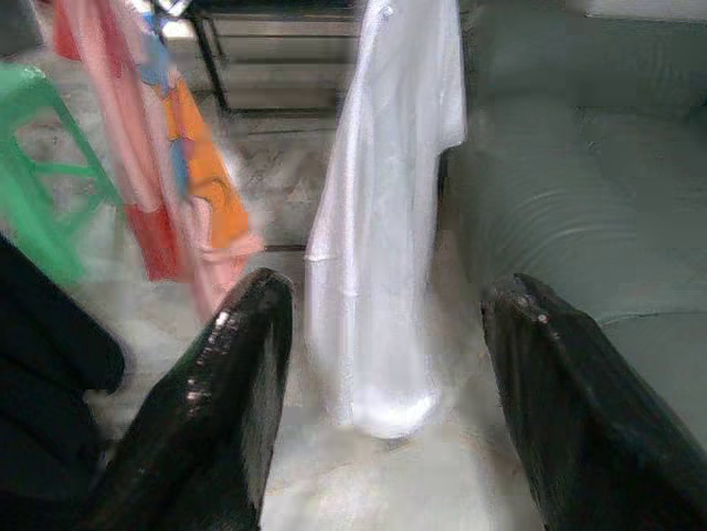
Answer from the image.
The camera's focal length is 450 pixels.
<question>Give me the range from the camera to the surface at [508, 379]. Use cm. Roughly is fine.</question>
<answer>9 centimeters</answer>
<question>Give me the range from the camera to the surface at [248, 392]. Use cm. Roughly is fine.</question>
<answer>7 centimeters</answer>
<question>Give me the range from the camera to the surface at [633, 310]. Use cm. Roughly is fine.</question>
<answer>52 centimeters</answer>
